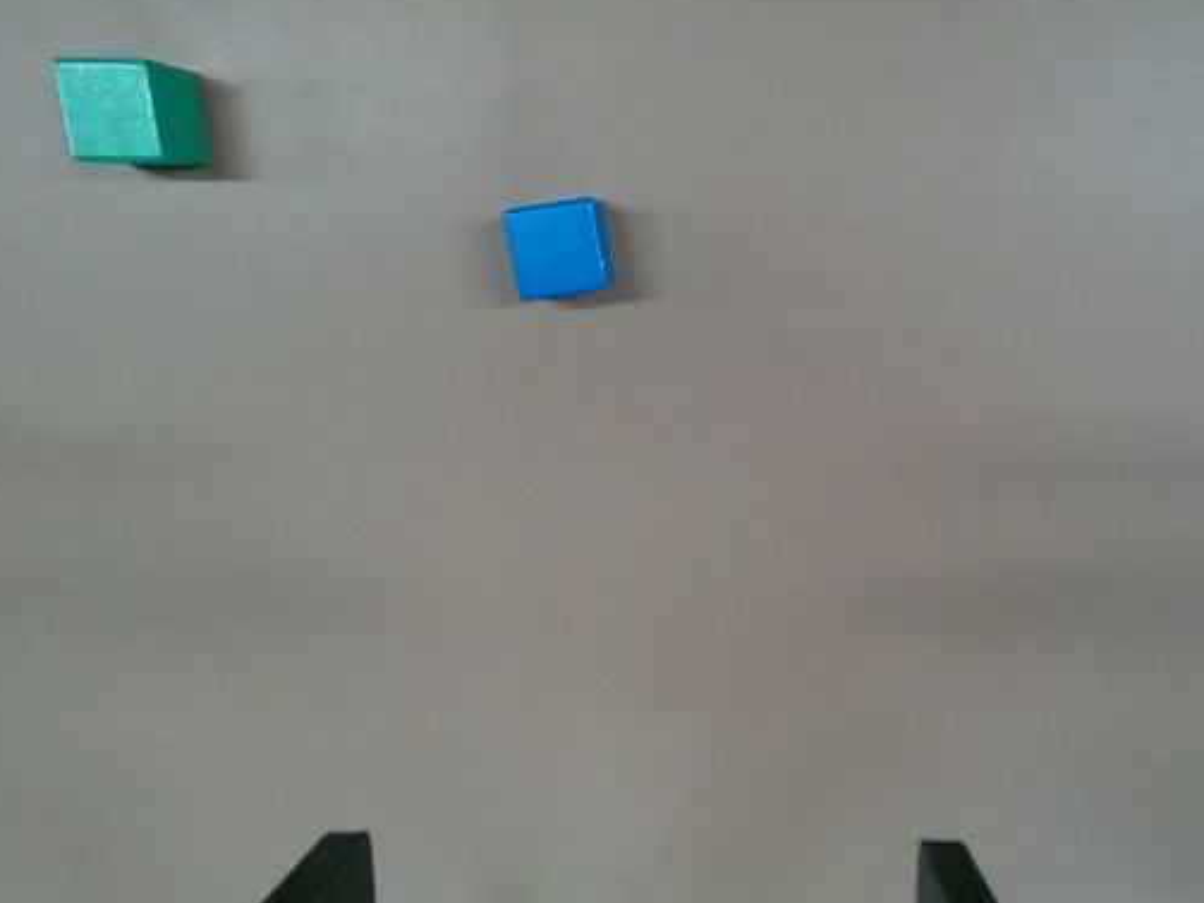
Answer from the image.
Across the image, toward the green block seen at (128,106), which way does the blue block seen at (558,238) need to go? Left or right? Left.
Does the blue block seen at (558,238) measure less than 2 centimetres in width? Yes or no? No.
